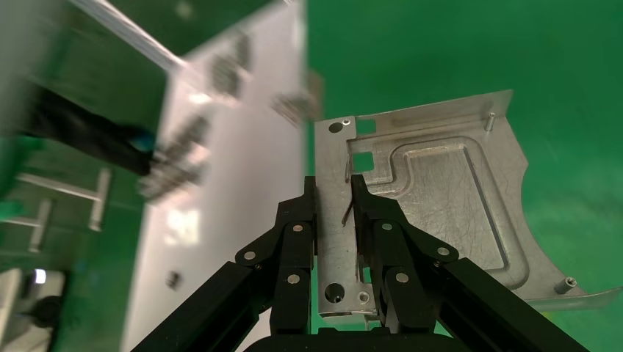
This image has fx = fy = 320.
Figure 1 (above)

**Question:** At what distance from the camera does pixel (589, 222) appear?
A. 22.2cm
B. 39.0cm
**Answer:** A

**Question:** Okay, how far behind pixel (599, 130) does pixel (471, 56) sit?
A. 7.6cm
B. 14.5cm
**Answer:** A

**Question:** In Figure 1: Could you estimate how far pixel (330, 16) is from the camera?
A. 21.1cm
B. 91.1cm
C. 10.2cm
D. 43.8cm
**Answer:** D

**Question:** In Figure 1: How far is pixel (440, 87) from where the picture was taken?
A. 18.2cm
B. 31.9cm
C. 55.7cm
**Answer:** B

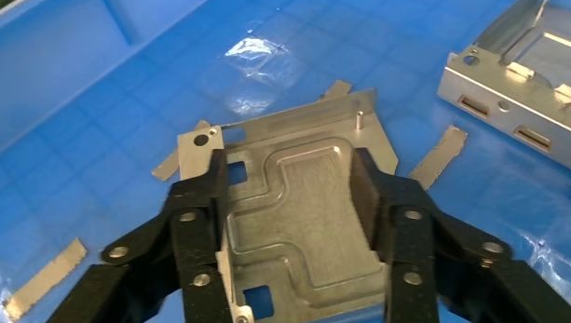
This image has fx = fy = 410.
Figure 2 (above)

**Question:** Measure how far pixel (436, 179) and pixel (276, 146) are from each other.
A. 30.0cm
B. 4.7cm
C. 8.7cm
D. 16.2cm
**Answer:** C

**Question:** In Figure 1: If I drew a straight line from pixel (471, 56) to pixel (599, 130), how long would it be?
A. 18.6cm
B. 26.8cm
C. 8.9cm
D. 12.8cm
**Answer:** D

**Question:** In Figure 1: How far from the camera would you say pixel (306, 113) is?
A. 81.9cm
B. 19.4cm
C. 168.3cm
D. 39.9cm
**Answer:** D

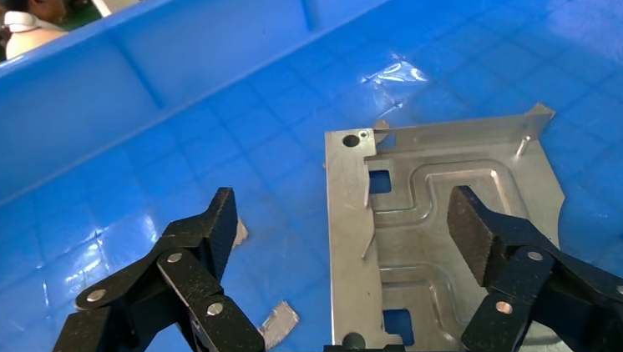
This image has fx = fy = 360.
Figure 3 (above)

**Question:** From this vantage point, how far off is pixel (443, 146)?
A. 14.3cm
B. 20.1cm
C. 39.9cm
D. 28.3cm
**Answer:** B

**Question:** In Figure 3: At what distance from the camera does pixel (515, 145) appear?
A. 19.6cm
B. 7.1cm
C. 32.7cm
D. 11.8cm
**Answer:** A

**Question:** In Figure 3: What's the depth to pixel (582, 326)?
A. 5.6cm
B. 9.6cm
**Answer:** B

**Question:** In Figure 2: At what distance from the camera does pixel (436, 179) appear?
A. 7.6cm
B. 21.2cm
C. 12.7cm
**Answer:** B

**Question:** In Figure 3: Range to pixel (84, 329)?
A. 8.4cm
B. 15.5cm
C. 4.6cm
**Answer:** A

